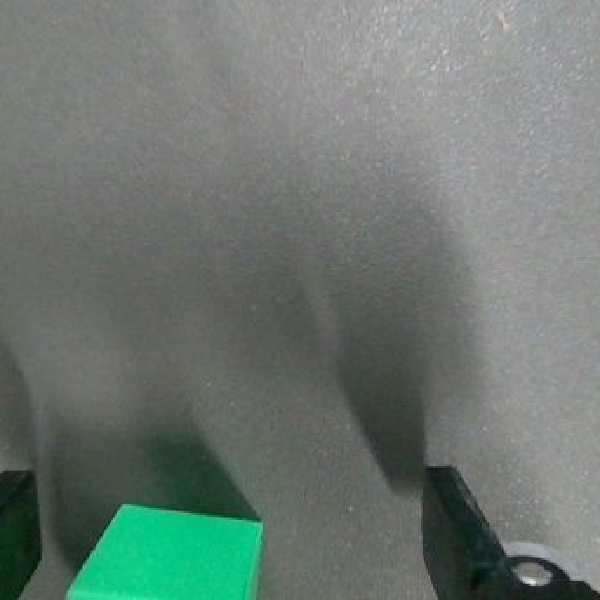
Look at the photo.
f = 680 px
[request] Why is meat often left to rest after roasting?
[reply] Resting lets the juices settle back through the meat, so fewer run out when it is carved.
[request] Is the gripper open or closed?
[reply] It is open.
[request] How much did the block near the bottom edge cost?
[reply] The photo can't tell that.
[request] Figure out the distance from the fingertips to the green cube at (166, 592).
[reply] 3.7 cm
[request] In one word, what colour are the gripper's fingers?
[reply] Black
